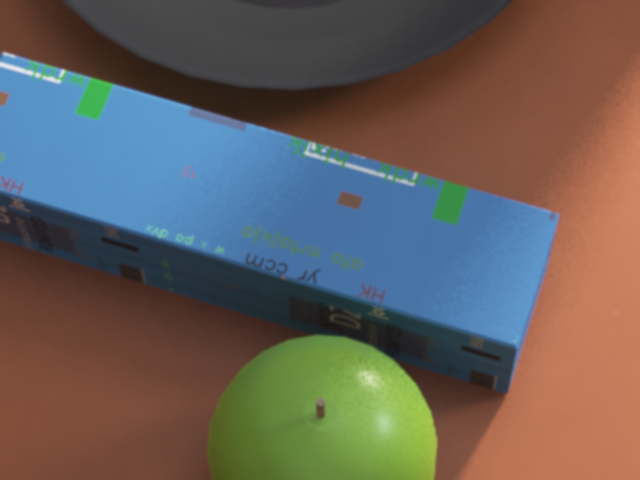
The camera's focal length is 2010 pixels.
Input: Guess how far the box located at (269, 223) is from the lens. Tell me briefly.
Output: In this image, the depth of the box located at (269, 223) is roughly 0.614 meters.
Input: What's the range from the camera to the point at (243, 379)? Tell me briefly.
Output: Relative to the camera, the point at (243, 379) sits at a depth of 0.581 meters.
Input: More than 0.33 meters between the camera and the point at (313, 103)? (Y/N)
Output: Y.
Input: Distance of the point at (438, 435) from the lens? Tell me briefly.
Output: Along the camera's viewing axis, the point at (438, 435) is 0.627 meters out.
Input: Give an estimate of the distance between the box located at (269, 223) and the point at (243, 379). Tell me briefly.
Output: Straight-line distance, the box located at (269, 223) to the point at (243, 379): 0.056 meters.
